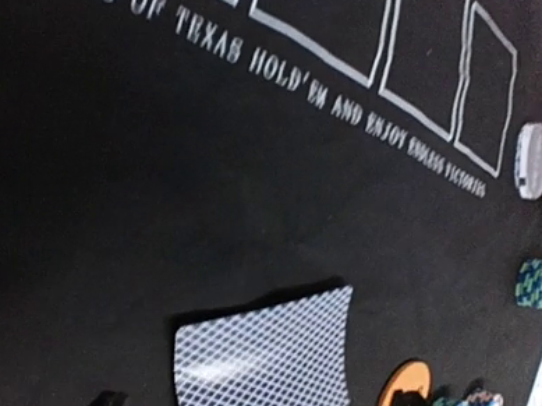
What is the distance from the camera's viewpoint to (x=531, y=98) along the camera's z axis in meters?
0.337

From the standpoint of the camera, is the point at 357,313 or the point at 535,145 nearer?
the point at 357,313

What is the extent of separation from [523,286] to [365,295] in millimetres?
212

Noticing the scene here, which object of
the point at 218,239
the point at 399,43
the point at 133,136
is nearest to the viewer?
the point at 133,136

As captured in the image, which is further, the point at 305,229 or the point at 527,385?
the point at 527,385

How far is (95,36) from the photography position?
0.407ft

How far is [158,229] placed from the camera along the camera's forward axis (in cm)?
14.6

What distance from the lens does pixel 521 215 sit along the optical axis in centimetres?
34.3

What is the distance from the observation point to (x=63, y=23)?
0.117 metres

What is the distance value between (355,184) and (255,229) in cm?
5.6

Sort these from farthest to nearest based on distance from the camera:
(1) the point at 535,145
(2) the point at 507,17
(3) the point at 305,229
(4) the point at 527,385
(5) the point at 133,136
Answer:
(4) the point at 527,385, (1) the point at 535,145, (2) the point at 507,17, (3) the point at 305,229, (5) the point at 133,136

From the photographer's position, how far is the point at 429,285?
10.11 inches

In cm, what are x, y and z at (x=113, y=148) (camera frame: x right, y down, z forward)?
(-4.6, -1.6, 13.3)

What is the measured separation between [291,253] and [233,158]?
0.046 meters

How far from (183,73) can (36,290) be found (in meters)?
0.080

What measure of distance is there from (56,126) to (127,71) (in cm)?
2.7

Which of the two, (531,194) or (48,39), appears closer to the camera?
(48,39)

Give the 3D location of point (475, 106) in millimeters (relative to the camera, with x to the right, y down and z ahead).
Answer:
(127, -58, 271)

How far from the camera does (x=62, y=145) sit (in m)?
0.122

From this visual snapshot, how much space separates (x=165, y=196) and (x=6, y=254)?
0.052 meters

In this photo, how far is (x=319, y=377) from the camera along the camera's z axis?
202 millimetres

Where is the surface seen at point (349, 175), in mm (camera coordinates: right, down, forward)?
(33, -12, 200)

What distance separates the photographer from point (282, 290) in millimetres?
183
